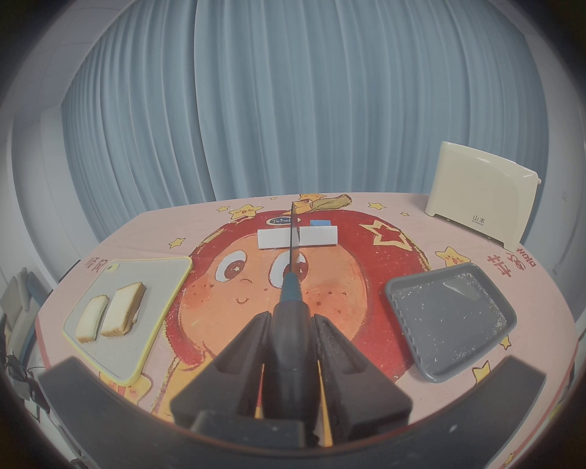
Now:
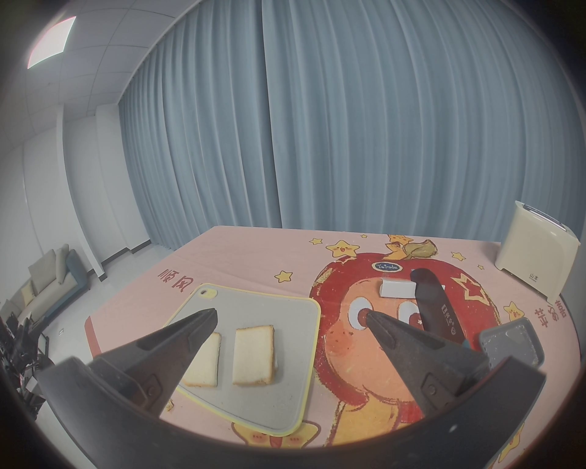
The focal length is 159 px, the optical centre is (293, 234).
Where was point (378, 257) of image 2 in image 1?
[277, 214]
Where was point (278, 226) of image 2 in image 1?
hidden
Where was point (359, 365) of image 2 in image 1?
[206, 319]
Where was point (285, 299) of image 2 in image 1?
[166, 260]
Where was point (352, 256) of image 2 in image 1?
[251, 216]
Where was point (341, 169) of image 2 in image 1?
[270, 142]
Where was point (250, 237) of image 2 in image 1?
[166, 215]
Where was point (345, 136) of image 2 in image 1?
[271, 109]
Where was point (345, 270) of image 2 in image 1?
[236, 228]
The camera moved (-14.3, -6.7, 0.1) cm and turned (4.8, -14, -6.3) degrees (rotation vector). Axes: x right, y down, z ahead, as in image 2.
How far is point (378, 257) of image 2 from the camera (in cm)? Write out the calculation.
Same point in image 1: (277, 214)
Lens distortion: too large to triangulate
Depth ≈ 33.8 cm
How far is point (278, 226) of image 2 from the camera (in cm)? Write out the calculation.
Same point in image 1: hidden, so can't triangulate
Depth ≈ 112.0 cm
